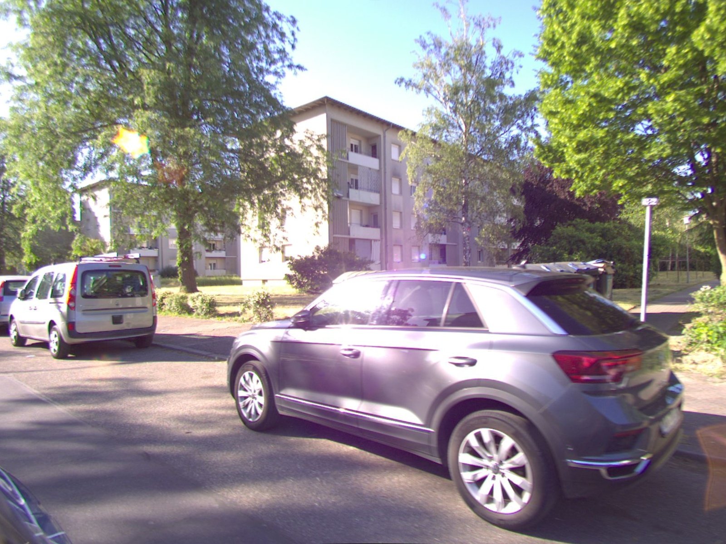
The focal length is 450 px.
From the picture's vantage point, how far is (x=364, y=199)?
35050mm

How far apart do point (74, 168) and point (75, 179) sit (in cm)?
81

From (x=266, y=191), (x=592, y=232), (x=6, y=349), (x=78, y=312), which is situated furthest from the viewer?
(x=592, y=232)

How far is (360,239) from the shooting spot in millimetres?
34774

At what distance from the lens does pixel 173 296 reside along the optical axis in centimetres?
1559

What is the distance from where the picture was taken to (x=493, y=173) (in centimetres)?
2599

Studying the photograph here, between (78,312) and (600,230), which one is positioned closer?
(78,312)

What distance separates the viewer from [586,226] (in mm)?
25266

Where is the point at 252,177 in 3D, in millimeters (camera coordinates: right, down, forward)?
(-4886, -4104, 20391)

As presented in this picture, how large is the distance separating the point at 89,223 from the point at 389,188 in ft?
157

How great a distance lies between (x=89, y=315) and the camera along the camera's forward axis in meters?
8.63

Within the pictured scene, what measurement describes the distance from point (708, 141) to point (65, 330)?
12.6 meters

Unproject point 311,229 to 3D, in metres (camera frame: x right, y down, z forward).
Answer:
(-3.74, -2.99, 33.01)

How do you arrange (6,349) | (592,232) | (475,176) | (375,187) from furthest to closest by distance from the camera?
(375,187)
(475,176)
(592,232)
(6,349)

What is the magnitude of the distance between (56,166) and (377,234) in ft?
73.3

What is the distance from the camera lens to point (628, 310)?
2.79m

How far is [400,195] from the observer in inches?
1503

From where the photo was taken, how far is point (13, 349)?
955cm

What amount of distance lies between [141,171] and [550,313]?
17629 mm

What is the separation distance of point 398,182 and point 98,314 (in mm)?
31712

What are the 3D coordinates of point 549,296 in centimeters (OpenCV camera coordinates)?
(112, 14, 267)

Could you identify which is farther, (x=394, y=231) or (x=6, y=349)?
(x=394, y=231)
